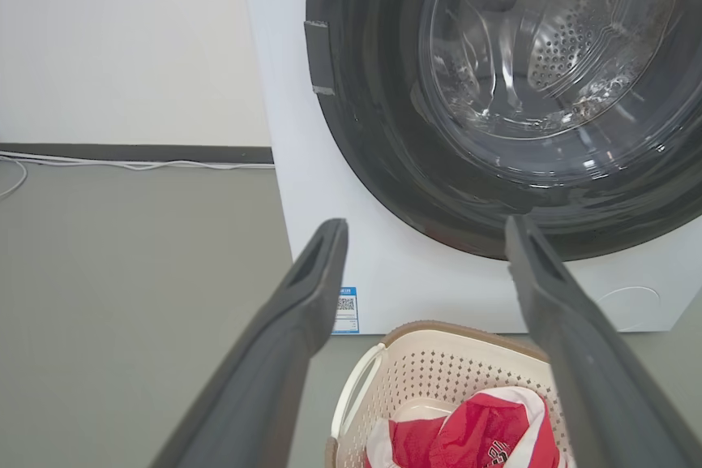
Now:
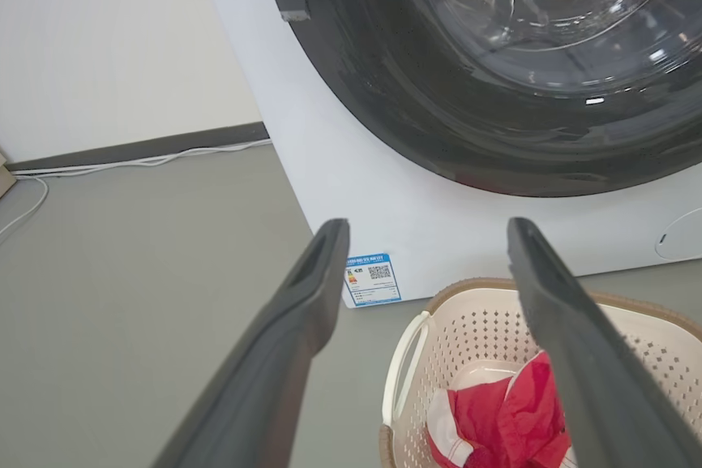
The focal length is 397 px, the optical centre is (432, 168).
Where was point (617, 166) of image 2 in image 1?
[557, 242]
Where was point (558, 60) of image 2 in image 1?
[521, 150]
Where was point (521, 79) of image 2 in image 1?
[490, 161]
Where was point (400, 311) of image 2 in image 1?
[356, 342]
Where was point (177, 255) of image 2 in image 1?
[150, 261]
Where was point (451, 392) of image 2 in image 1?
[392, 423]
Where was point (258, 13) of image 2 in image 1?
[292, 79]
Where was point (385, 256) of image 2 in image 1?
[353, 290]
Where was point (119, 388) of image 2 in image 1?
[73, 381]
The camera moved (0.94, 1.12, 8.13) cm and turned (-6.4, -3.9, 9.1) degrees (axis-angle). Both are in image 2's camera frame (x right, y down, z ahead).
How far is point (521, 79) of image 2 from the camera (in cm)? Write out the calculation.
Match in image 1: (490, 161)
Lens distortion: small
Corrected for the turn = (490, 161) rotated by (6.4, 3.9, -9.1) degrees = (513, 105)
Disparity in y = 105 - 79 = 26 px
Pixels from centre = 105 - 168 = -63 px
Depth = (focal length * move down - pixels from centre * move ahead) / disparity = (397 * 1.12 - (-63) * 8.13) / 26 = (444.64 - (-512.19)) / 26 = 956.83 / 26 = 36.8 cm
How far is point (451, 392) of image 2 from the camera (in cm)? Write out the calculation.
Match in image 1: (392, 423)
Lens distortion: small
Corrected for the turn = (392, 423) rotated by (6.4, 3.9, -9.1) degrees = (456, 365)
Disparity in y = 365 - 392 = -27 px
Pixels from centre = 365 - 168 = 197 px
Depth = (focal length * move down - pixels from centre * move ahead) / disparity = (397 * 1.12 - 197 * 8.13) / (-27) = (444.64 - 1601.61) / (-27) = -1156.97 / (-27) = 42.9 cm
